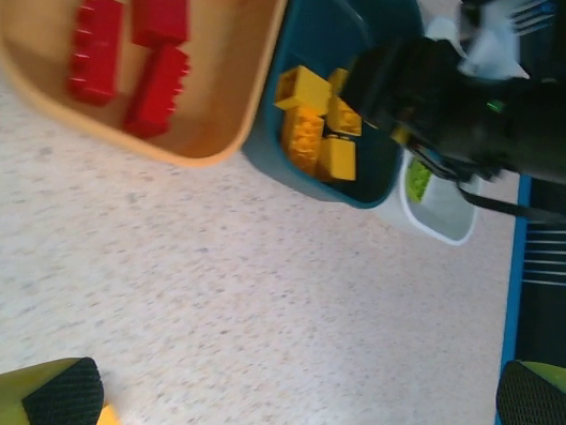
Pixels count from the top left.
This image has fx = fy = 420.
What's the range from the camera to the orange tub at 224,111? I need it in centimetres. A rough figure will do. About 33 centimetres
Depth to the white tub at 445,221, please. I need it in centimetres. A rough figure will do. About 52 centimetres
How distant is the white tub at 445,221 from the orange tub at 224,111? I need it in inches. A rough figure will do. About 13 inches
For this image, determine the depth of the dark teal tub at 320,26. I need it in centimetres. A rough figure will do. About 44 centimetres
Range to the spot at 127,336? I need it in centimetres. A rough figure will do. About 31 centimetres
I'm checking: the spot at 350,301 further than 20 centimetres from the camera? Yes
